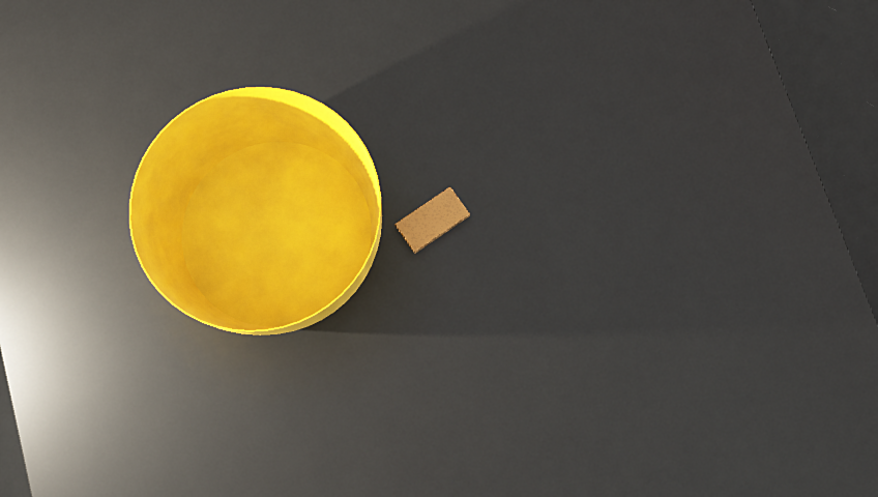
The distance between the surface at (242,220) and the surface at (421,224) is 8.3 inches.
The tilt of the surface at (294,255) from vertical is 90 deg.
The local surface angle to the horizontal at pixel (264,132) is 76 deg.
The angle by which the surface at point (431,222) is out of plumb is 90 deg.
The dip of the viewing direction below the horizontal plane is 79 deg.
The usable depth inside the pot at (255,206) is 5.2 inches.
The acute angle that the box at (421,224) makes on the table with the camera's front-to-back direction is 53 deg.
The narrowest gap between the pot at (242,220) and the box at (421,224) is 0.9 inches.
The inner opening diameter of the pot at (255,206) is 10.1 inches.
